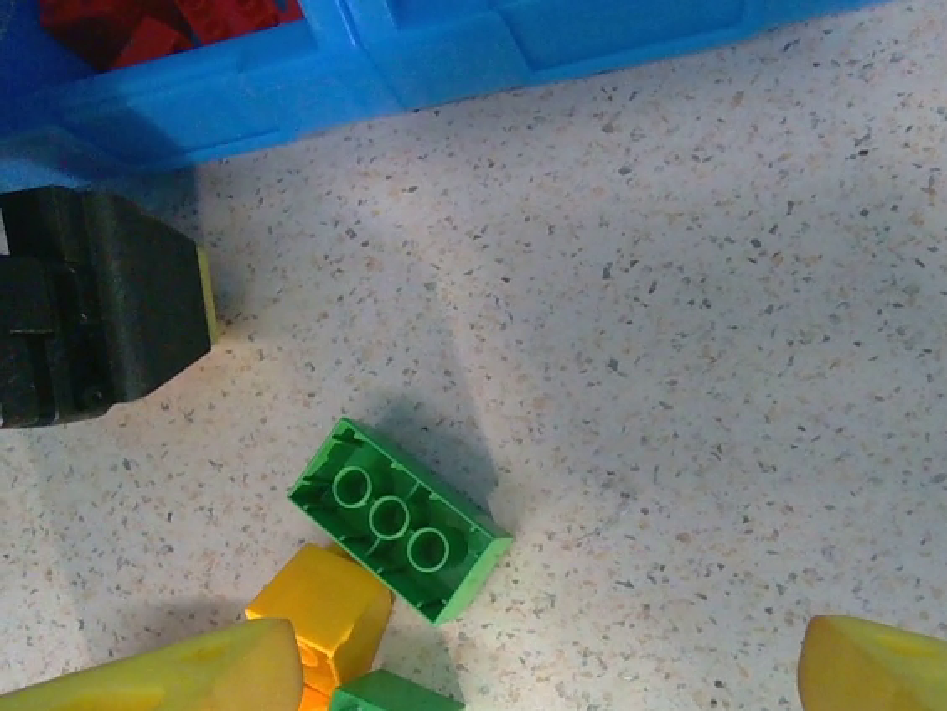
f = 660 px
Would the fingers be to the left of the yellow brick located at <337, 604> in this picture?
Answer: no
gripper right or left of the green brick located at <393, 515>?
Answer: right
